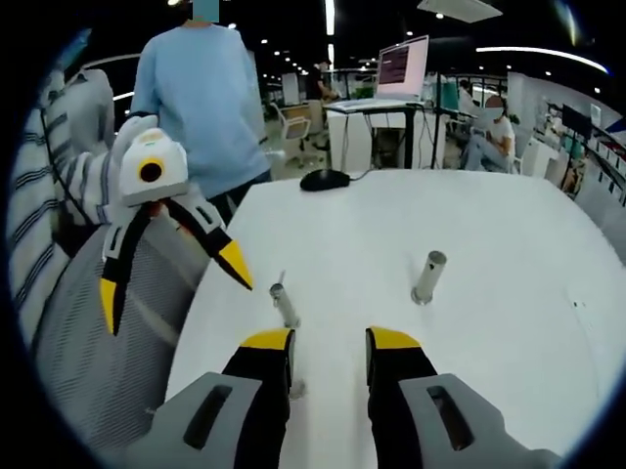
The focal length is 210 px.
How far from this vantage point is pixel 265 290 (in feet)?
0.807

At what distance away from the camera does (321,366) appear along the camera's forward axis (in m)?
0.166

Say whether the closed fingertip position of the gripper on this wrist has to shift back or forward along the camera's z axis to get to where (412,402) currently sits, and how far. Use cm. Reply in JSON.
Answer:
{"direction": "back", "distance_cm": 8.1}

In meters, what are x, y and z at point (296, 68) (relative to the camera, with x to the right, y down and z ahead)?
(-0.683, -4.270, 3.907)

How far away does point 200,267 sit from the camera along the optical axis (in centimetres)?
28.5

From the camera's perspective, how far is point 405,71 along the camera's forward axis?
18.46 inches

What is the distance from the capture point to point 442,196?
37.7 cm

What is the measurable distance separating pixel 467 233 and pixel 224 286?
382mm

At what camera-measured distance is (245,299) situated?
23.6cm

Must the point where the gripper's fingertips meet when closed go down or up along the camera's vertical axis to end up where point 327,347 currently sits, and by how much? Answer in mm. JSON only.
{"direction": "down", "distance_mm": 46}

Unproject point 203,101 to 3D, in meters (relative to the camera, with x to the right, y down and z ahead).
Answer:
(-0.302, -0.344, 0.370)

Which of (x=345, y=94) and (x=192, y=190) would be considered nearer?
(x=192, y=190)

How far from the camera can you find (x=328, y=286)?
242mm

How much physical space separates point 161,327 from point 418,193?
503mm

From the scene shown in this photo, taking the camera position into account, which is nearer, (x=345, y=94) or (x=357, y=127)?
(x=357, y=127)

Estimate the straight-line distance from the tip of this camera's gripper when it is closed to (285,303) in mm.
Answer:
62

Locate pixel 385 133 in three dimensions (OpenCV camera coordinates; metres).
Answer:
(0.708, -1.190, 2.075)

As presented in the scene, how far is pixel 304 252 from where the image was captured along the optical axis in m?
0.293

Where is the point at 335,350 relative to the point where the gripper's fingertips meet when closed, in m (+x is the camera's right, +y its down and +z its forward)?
(0.007, 0.048, 0.053)

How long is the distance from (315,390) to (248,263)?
0.199 meters

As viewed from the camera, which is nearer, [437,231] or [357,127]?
[437,231]

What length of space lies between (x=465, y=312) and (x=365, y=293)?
0.404ft

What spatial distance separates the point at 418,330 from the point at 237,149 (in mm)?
582

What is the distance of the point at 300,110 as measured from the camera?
3273 mm

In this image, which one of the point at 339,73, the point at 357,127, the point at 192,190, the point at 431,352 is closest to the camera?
the point at 431,352

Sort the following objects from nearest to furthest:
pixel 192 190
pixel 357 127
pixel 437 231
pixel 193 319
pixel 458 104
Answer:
pixel 192 190
pixel 193 319
pixel 437 231
pixel 458 104
pixel 357 127

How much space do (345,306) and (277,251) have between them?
0.136 metres
